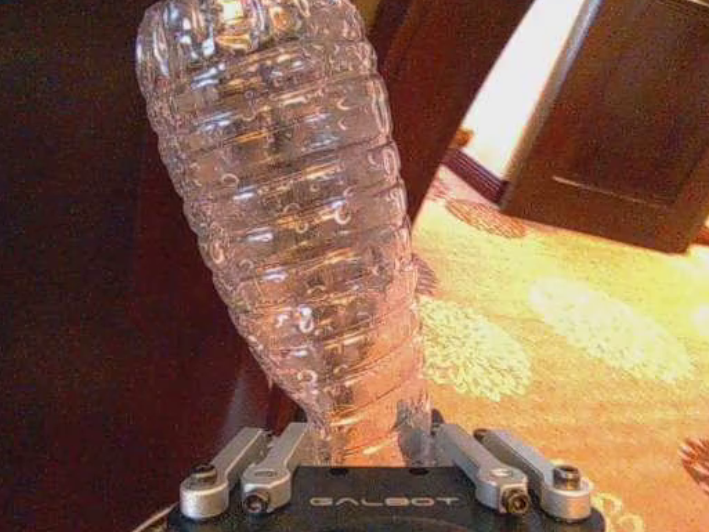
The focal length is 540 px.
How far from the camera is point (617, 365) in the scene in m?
1.245

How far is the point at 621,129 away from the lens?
1897 mm

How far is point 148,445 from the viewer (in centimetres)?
61.4

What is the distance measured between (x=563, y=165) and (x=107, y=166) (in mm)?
1665

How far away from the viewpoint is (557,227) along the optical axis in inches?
80.32

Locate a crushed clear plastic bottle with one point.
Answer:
(290, 224)

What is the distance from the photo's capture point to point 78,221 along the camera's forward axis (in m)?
0.656

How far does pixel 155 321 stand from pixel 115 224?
6.07 inches

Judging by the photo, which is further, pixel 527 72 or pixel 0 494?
pixel 527 72

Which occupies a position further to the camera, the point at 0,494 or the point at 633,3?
the point at 633,3

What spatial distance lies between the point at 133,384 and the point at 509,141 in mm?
1698

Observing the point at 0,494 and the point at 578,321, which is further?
the point at 578,321

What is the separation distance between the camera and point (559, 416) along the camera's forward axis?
1.000 meters

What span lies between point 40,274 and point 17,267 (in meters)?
0.029

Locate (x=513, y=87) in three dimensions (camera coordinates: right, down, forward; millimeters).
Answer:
(587, -657, 2041)

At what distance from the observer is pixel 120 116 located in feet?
2.021

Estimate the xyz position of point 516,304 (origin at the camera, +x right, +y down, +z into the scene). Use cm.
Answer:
(40.7, 9.8, 136.4)

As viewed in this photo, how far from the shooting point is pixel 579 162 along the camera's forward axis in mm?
1932
